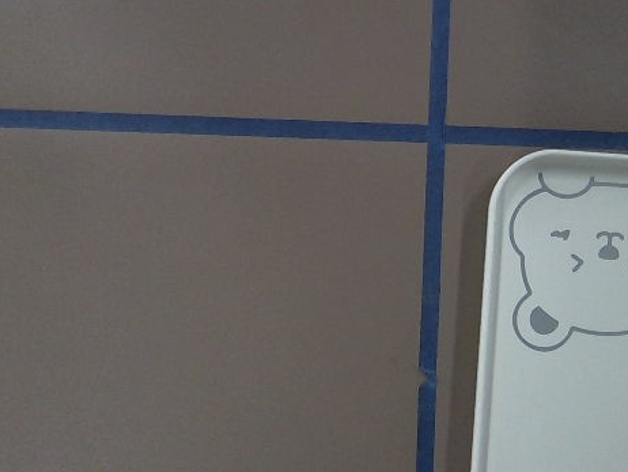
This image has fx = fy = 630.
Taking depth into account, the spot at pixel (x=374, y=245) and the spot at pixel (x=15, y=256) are 7.8 in apart.
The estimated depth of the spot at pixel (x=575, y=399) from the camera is 13.6 in.
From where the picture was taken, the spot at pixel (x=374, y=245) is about 13.8 in away.
